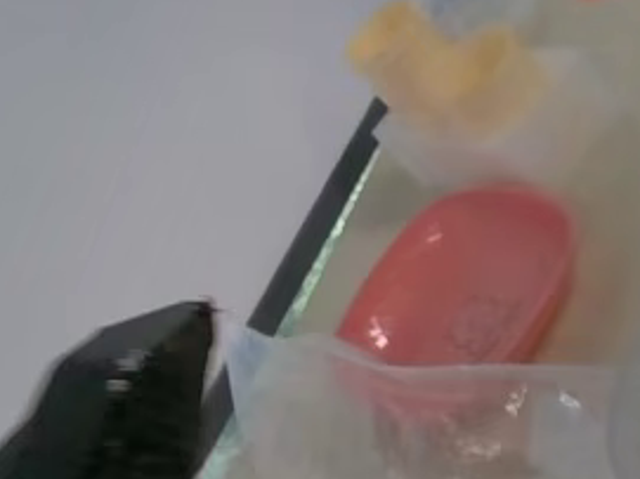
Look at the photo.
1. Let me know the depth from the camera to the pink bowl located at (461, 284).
It's 49.7 cm away.
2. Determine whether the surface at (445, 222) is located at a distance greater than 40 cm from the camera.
Yes.
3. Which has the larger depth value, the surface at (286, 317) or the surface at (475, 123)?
That's the surface at (286, 317).
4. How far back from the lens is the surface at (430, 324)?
It's roughly 49.4 cm from the lens.
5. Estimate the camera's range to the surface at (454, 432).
Looks like 39.4 cm.
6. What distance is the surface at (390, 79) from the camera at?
The camera is 54.4 cm from the surface at (390, 79).
